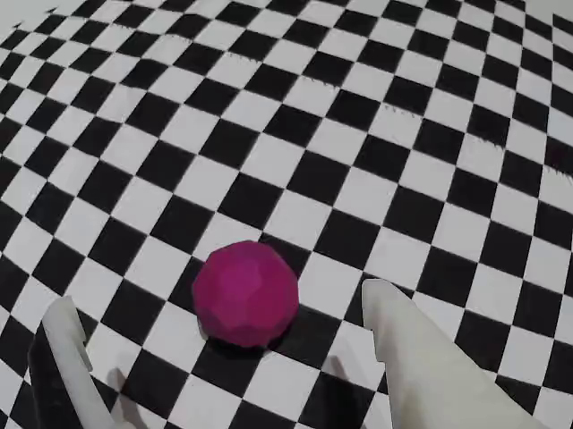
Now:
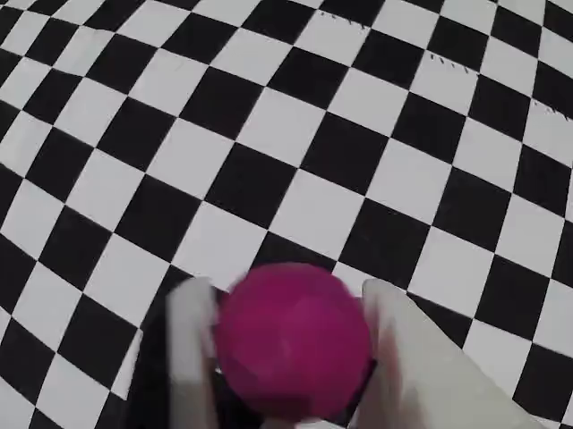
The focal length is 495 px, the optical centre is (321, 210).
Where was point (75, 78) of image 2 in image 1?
[116, 124]
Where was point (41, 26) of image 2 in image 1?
[83, 81]
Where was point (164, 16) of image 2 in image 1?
[184, 80]
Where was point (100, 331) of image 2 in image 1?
[139, 307]
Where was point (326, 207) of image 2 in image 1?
[308, 217]
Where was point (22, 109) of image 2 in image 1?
[72, 145]
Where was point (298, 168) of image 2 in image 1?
[288, 191]
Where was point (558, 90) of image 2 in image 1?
[492, 127]
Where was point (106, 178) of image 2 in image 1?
[144, 198]
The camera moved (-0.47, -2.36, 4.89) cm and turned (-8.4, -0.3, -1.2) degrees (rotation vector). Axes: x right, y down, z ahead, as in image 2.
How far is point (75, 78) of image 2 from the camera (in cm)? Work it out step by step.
Match in image 1: (116, 124)
Lens distortion: too large to triangulate
Depth ≈ 14.3 cm
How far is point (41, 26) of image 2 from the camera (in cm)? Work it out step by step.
Match in image 1: (83, 81)
Lens distortion: too large to triangulate
Depth ≈ 15.1 cm
